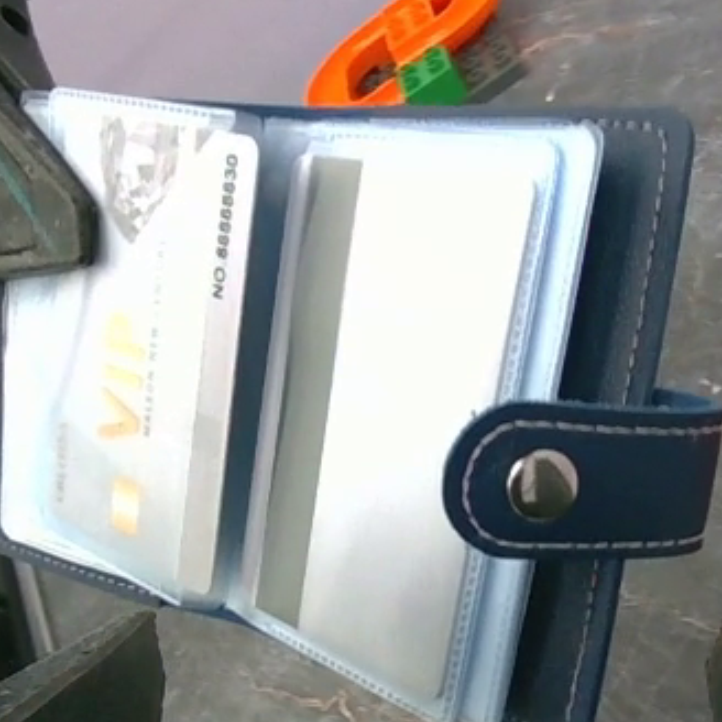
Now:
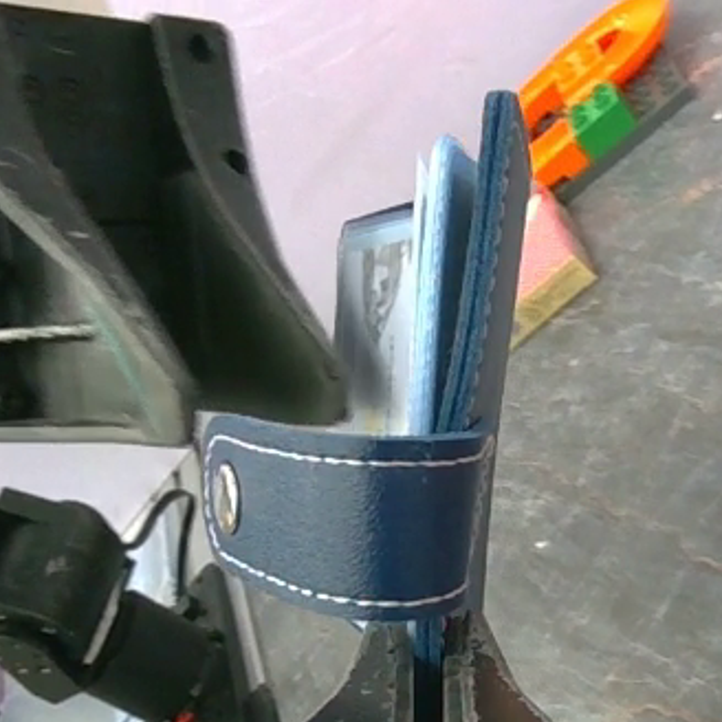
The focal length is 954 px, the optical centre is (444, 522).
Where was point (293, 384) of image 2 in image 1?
moved
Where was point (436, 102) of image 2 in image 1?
[255, 33]
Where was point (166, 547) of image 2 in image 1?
out of view
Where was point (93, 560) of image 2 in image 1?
out of view
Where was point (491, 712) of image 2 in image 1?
on the gripper
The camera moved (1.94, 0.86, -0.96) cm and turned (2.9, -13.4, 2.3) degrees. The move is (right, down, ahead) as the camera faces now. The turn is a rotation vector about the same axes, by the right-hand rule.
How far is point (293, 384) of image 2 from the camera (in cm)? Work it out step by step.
In image 1: it moved, so can't triangulate
Estimated depth ≈ 21.5 cm
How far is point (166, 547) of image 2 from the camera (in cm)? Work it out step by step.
In image 1: out of view, so can't triangulate
Estimated depth ≈ 72.2 cm
